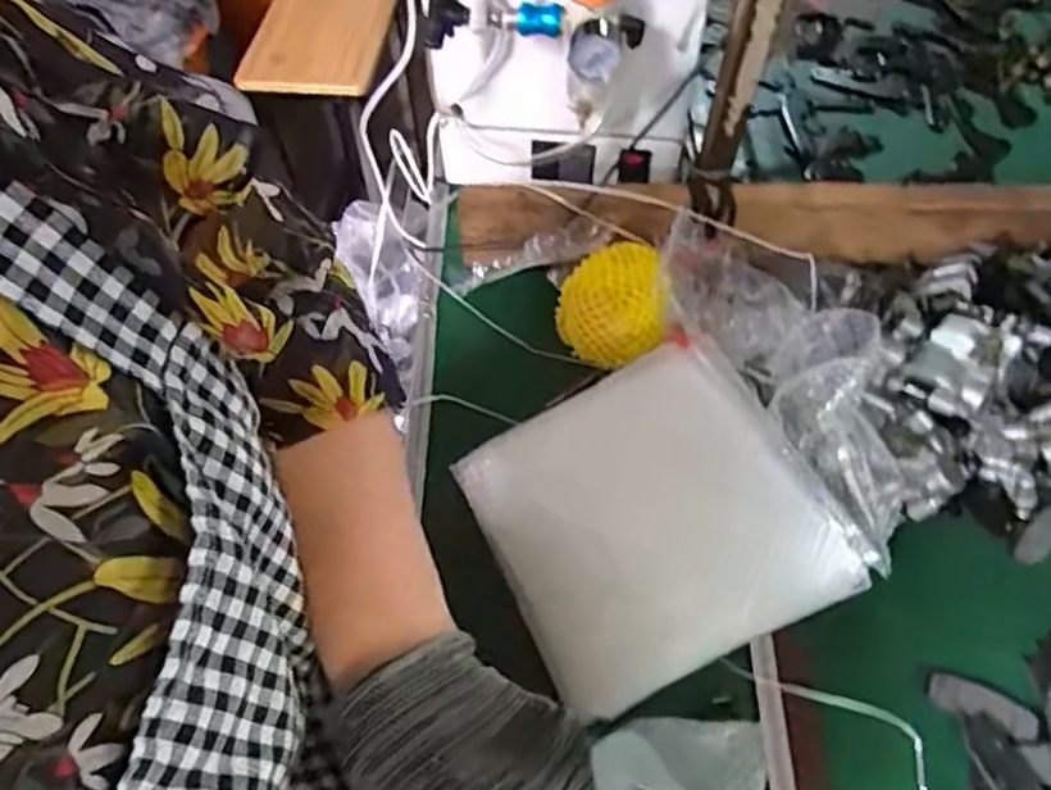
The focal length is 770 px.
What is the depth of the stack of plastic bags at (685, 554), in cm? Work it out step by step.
Endpoints: (517, 606), (797, 462)
True size ≈ 22.6 cm
Size in pixels = √((797 - 517)² + (606 - 462)²) = 315 px
Distance = focal length · true size / size in pixels = 770 · 22.6 / 315 = 55.2 cm
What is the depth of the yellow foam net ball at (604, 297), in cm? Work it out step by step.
Endpoints: (614, 242), (614, 369)
True size ≈ 11.0 cm
Size in pixels = 369 - 242 = 127 px
Distance = focal length · true size / size in pixels = 770 · 11.0 / 127 = 66.7 cm
